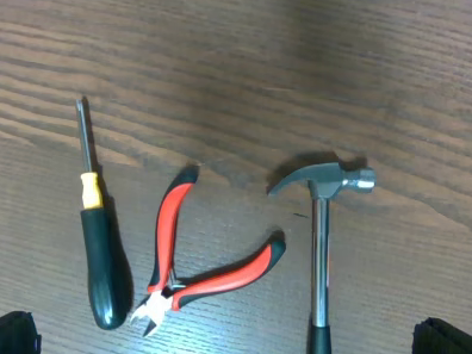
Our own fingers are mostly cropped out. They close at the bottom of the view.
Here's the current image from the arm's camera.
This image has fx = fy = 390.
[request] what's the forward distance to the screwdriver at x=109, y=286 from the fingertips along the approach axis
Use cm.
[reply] 11.9 centimetres
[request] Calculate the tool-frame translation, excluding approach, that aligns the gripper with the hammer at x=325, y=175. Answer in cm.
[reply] right by 6.3 centimetres, down by 2.2 centimetres
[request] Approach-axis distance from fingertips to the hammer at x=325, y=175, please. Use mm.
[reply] 155 millimetres
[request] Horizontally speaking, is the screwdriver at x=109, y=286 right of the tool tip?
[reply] no
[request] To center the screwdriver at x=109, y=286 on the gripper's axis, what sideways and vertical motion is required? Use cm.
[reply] left by 7.2 centimetres, down by 8.1 centimetres
